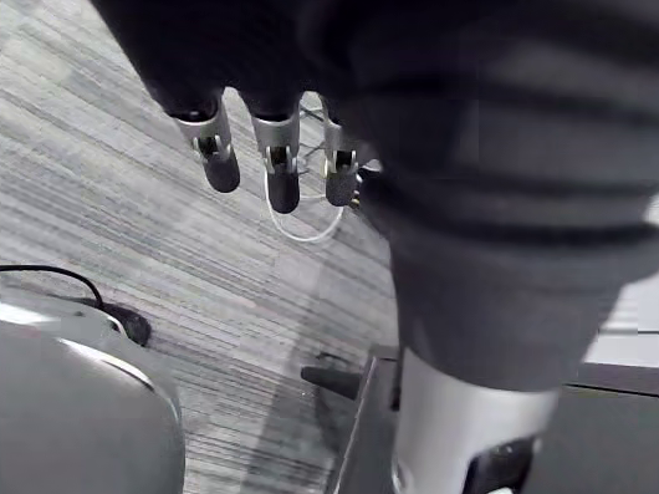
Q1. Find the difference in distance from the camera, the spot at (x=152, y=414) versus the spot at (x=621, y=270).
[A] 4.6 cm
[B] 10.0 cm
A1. B

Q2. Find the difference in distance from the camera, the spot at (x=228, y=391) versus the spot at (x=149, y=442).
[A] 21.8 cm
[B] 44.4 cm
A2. B

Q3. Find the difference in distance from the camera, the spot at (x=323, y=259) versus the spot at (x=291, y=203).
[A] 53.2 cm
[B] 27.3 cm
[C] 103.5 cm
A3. A

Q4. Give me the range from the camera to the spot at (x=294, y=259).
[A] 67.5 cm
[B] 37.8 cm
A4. A

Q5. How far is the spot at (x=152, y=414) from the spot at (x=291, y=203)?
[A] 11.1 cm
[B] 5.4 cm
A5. A

